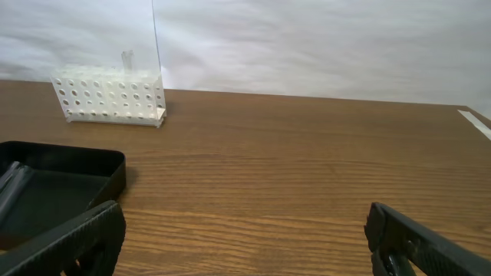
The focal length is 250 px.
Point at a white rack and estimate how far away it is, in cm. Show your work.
Location: (106, 95)
Edge pixels: (56, 92), (164, 99)
Size in the image = √((164 − 56)² + (99 − 92)²) = 108 px
Physical size ≈ 19.0 cm
Distance = focal length × physical size ÷ size in the image = 250 × 19.0 ÷ 108 = 44.0 cm
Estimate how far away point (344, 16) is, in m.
0.532
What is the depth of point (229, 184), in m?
0.356
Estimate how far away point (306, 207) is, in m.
0.328
